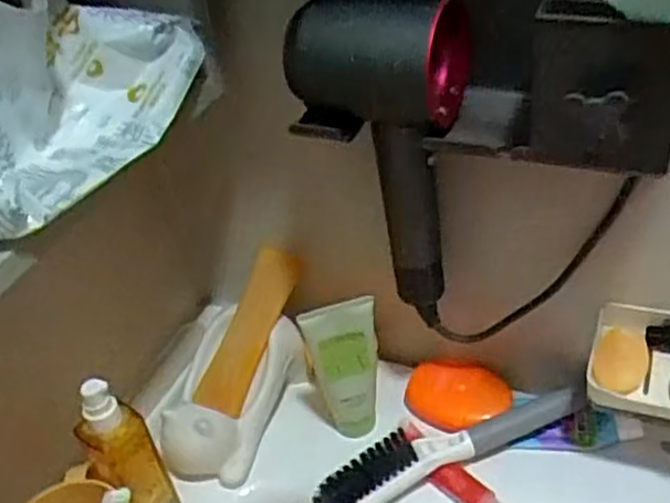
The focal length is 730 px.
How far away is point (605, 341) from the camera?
1.774 ft

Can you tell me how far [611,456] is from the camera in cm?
58.3

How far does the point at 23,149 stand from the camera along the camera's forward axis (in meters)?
0.424

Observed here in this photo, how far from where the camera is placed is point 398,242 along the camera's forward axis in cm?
52.0

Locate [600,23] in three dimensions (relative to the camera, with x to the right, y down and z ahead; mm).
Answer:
(128, -110, 342)

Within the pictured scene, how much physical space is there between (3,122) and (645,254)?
1.372 feet

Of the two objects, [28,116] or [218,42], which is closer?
[28,116]

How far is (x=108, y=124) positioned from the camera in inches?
17.98

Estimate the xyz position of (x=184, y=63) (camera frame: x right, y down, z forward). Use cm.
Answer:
(-9.4, -11.8, 46.5)

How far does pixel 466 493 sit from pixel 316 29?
1.201 feet

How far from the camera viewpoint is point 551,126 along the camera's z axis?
1.230 feet

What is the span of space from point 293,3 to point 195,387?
0.338m

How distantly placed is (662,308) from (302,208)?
31.0 centimetres

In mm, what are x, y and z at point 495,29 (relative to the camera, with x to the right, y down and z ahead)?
(104, -144, 466)

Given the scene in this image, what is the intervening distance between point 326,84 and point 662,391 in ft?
1.091

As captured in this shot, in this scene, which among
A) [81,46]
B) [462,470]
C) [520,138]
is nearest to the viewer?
[520,138]

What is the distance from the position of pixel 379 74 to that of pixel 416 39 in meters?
0.031

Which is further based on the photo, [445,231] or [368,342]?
[368,342]

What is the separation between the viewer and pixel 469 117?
45.1cm

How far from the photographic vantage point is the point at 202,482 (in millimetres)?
627

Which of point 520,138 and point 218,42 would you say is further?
point 218,42

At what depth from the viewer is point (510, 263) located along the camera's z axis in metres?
0.542

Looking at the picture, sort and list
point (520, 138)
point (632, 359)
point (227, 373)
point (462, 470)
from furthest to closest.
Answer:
point (227, 373) → point (462, 470) → point (632, 359) → point (520, 138)
